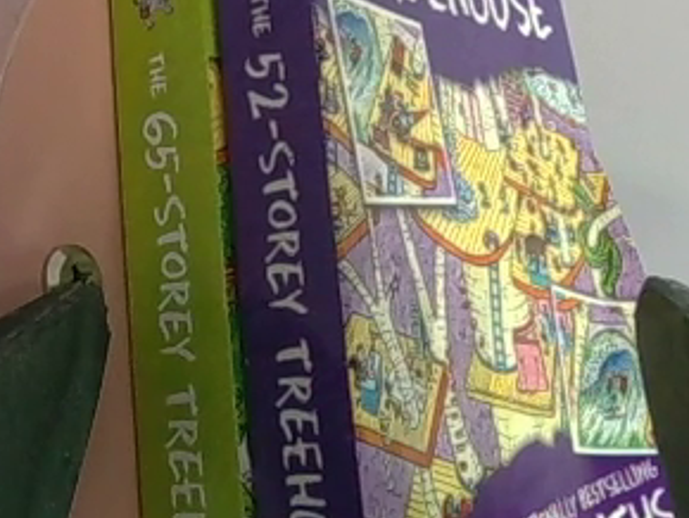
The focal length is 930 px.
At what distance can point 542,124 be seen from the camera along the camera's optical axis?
226 mm

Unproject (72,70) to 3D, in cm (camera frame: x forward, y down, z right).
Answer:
(16.6, -3.4, -4.9)

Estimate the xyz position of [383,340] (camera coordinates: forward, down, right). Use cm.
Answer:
(15.7, 1.3, 0.7)

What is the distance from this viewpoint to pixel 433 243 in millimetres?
176

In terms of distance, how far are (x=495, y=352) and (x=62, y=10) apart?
105 mm

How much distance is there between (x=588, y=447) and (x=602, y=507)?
13 millimetres

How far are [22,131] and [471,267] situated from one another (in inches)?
3.47

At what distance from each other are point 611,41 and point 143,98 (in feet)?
1.51

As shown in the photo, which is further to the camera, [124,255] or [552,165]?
[552,165]

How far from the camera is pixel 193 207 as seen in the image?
0.16m

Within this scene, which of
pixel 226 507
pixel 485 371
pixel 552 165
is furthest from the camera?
pixel 552 165

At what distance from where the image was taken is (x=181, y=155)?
0.16 metres

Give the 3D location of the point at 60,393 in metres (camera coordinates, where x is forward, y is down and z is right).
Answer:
(0.133, 0.019, -0.040)

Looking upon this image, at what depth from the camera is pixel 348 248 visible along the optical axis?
0.505 ft

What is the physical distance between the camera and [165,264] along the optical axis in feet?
0.53

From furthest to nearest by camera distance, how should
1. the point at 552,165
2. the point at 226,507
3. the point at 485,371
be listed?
the point at 552,165, the point at 485,371, the point at 226,507

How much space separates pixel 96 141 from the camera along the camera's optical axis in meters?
0.17

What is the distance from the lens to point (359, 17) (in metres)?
0.17

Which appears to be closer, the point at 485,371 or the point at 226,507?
the point at 226,507

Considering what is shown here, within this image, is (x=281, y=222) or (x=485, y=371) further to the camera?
(x=485, y=371)

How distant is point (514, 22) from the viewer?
22.6 cm

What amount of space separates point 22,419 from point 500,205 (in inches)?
4.52
